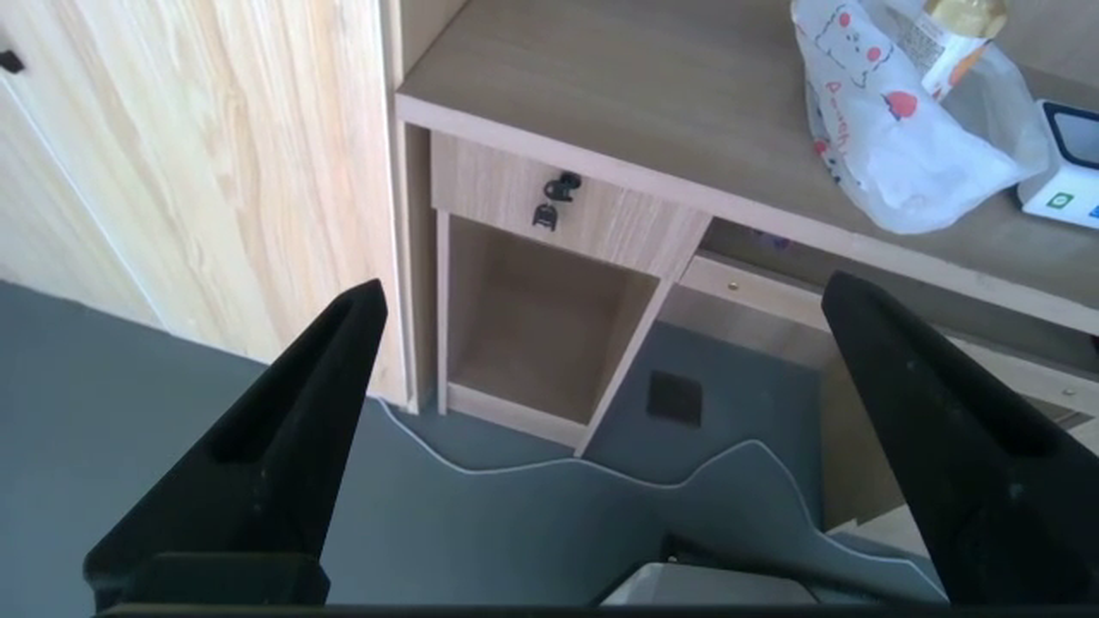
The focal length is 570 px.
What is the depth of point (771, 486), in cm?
112.1
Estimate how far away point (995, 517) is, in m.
0.08
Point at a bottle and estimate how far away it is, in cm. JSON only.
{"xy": [945, 36], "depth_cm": 52.3}
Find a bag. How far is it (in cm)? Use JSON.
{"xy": [921, 157], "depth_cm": 48.0}
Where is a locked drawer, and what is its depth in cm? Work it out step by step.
Position in the image: (624, 229)
Opposite edges: (433, 170), (694, 249)
Size in pixels = sqrt((694 - 433)**2 + (249 - 170)**2) = 273 px
Physical size ~ 28.6 cm
Depth = focal length * physical size / size in pixels = 570 * 28.6 / 273 = 59.7 cm
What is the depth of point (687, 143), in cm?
54.8
